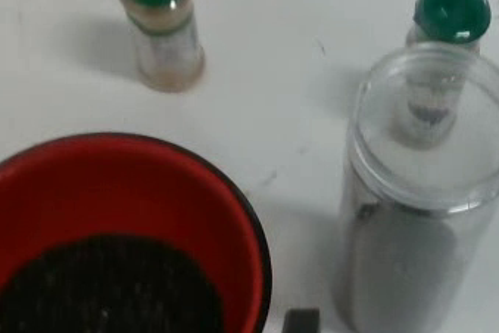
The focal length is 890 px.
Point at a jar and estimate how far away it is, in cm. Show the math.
Location: (424, 205)
Edges: (343, 182), (496, 207)
Size in pixels = √((496 − 343)² + (207 − 182)²) = 155 px
Physical size ≈ 5.8 cm
Distance = focal length × physical size / size in pixels = 890 × 5.8 / 155 = 33.3 cm
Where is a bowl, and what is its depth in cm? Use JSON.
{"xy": [91, 149], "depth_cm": 43.2}
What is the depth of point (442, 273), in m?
0.373
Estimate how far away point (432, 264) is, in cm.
36.0
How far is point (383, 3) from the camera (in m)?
0.552
